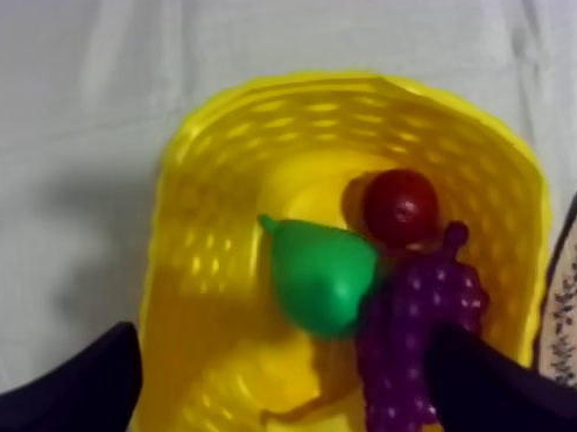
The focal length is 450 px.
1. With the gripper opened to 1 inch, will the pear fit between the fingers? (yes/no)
no
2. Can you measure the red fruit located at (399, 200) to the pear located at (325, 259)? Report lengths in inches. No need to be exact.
Roughly 2 inches.
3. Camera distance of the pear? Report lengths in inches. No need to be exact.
Roughly 11 inches.
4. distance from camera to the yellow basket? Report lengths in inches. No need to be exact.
The depth is 11 inches.
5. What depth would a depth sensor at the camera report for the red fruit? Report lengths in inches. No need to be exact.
I'd estimate 11 inches.
